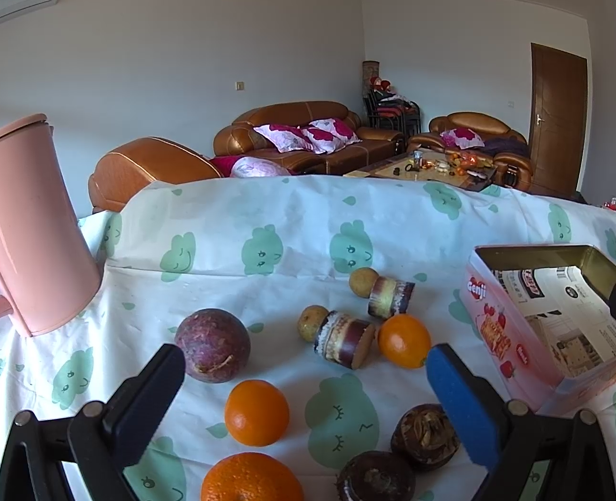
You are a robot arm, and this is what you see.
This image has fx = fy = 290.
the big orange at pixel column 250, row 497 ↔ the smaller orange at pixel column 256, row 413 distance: 1.9 inches.
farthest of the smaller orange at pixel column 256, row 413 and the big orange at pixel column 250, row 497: The smaller orange.
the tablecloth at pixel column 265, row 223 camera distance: 12.4 inches.
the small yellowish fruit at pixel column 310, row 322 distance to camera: 7.8 inches.
